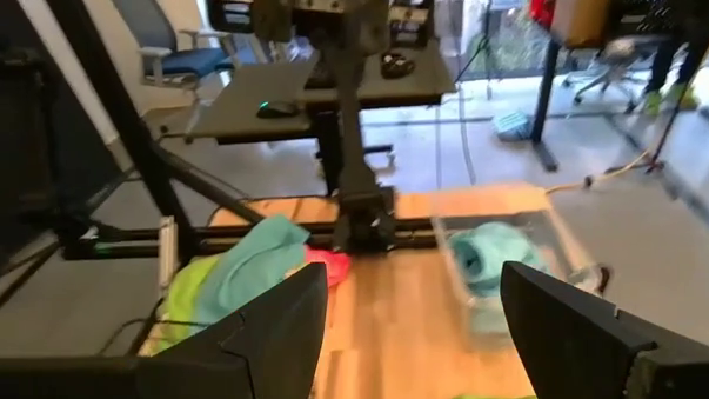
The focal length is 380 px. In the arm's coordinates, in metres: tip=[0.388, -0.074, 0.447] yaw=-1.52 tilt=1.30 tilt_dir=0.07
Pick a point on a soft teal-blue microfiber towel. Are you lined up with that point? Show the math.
Soft teal-blue microfiber towel: at (485, 246)
Where the gripper would land if lowered vertically: below the image
Error right in the image ≈ 0.115 m
Error up in the image ≈ 0.328 m
Image right, in the arm's axes = (cos(yaw), sin(yaw)) = (cos(-1.52), sin(-1.52)) = (0.051, -0.999)
Image up, in the arm's axes = (-sin(yaw), cos(yaw)) = (0.999, 0.051)
Move = error right × image right + error up × image up = 0.115 × (0.051, -0.999) + 0.328 × (0.999, 0.051) = (0.334, -0.098) m
Target = tip + move = (0.388, -0.074) + (0.334, -0.098) = (0.722, -0.172) m
Distance to move = √(0.334² + (-0.098)²) = 0.348 m
Lined up (within 0.02 m)? 0.348 ≥ 0.02, so no
